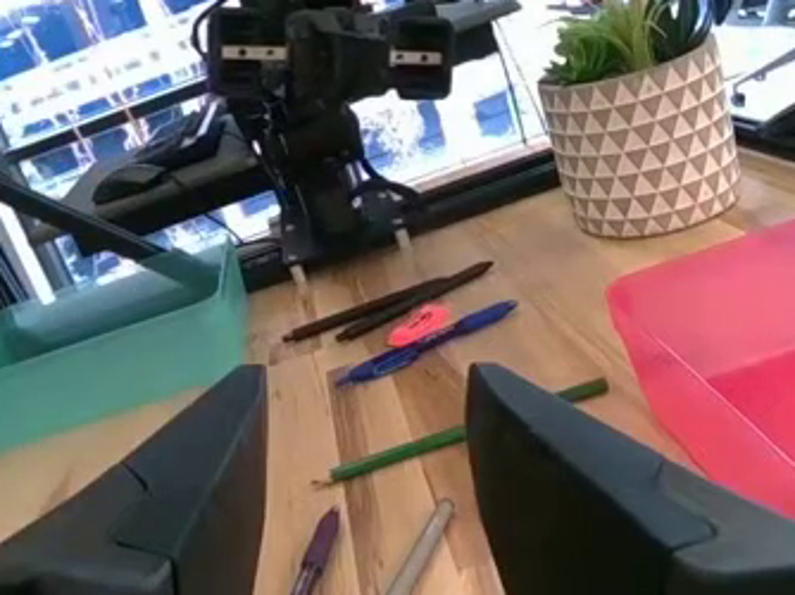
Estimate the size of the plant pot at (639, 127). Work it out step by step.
True size ~ 12.7 cm
Edge pixels: (628, 73), (668, 233)
Size in the image = sqrt((668 - 628)**2 + (233 - 73)**2) = 165 px
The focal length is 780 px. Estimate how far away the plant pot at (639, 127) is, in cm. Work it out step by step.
Depth = focal length * true size / size in the image = 780 * 12.7 / 165 = 60.0 cm
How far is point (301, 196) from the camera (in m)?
0.75
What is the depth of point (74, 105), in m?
3.48
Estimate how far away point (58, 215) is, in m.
0.81
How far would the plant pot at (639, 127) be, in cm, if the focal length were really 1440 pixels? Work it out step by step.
Depth = focal length * true size / size in the image = 1440 * 12.7 / 165 = 110.8 cm
